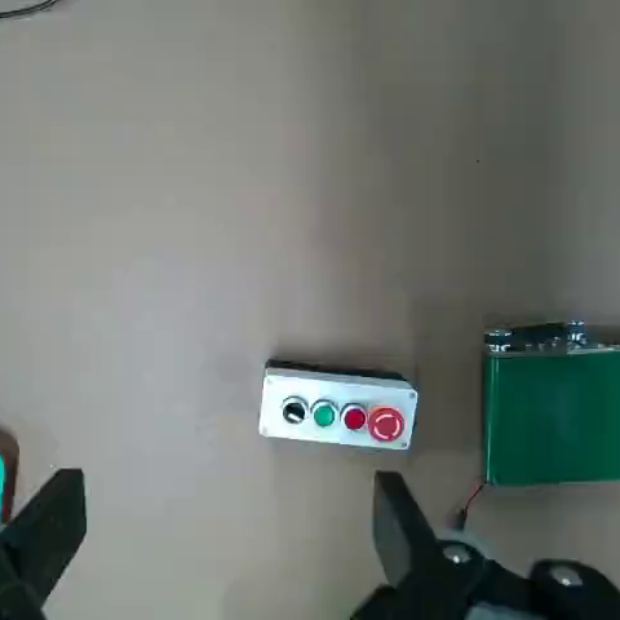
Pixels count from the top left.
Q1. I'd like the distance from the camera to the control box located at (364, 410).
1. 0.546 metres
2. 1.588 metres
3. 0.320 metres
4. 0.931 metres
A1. 1. 0.546 metres

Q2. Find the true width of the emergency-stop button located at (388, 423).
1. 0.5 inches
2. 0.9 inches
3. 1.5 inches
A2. 3. 1.5 inches

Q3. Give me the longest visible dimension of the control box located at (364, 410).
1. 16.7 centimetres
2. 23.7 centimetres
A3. 1. 16.7 centimetres

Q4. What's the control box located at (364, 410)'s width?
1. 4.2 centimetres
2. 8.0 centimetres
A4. 2. 8.0 centimetres

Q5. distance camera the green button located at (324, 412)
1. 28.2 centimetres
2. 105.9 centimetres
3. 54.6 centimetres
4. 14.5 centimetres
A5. 3. 54.6 centimetres

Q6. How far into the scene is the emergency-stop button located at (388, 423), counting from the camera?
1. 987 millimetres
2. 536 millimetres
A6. 2. 536 millimetres

